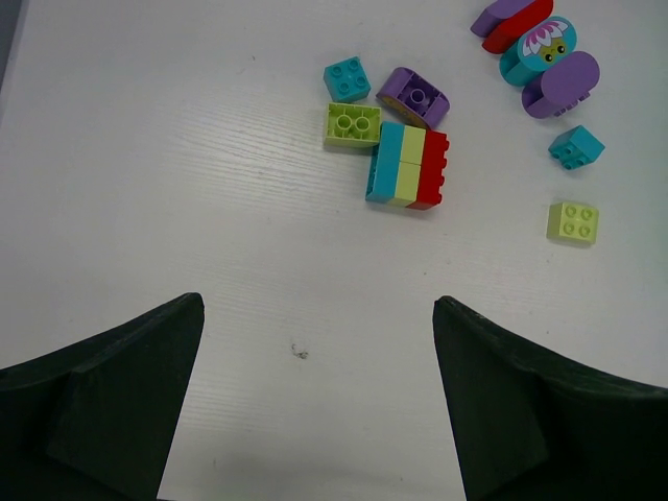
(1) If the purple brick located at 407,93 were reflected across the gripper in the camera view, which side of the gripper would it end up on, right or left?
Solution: left
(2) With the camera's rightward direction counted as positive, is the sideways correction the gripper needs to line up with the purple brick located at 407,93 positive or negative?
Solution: positive
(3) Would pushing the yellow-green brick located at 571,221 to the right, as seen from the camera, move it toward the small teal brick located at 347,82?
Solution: no
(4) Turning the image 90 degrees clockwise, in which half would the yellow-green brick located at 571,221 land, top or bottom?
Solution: bottom
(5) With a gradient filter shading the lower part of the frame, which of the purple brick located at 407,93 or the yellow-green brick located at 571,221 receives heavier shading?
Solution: the yellow-green brick
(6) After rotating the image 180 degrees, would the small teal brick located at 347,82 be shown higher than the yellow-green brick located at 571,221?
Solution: no
